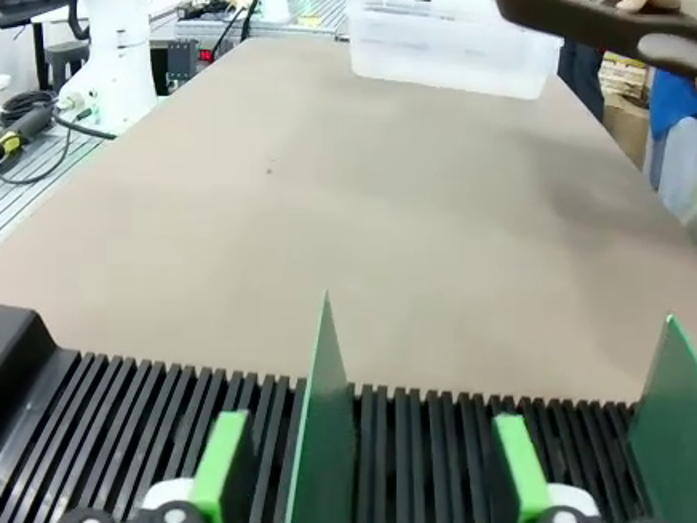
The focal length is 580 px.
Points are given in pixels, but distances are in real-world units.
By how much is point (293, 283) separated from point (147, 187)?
19.6 cm

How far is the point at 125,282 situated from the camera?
0.364 metres

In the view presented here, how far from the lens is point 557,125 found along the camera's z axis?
28.41 inches

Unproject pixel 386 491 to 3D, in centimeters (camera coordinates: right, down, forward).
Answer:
(1.5, 9.6, 22.6)

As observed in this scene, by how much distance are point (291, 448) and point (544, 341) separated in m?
0.181

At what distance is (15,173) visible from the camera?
81.0 centimetres

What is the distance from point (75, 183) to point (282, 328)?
286 mm

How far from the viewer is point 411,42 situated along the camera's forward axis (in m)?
0.770

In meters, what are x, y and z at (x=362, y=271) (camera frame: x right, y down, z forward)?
(0.009, 0.007, 0.392)

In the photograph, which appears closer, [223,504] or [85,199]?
[223,504]

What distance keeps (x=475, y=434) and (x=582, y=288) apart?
0.192 metres

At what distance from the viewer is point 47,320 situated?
1.058 feet

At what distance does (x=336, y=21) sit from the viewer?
2.048 meters

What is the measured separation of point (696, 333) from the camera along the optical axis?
0.359 metres

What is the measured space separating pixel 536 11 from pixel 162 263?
0.982 ft

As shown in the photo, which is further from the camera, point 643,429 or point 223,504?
point 643,429

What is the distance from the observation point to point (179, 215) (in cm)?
44.3

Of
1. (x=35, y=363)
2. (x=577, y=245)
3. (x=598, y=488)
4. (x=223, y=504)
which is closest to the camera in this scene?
(x=223, y=504)

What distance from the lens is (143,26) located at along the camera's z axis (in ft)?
2.984

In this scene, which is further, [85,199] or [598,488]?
[85,199]

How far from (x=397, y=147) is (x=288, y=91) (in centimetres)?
22.4

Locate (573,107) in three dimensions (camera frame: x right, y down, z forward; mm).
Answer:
(343, -238, 812)

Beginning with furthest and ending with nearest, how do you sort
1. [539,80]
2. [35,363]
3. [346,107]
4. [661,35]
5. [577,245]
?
[539,80] > [346,107] > [577,245] > [661,35] > [35,363]
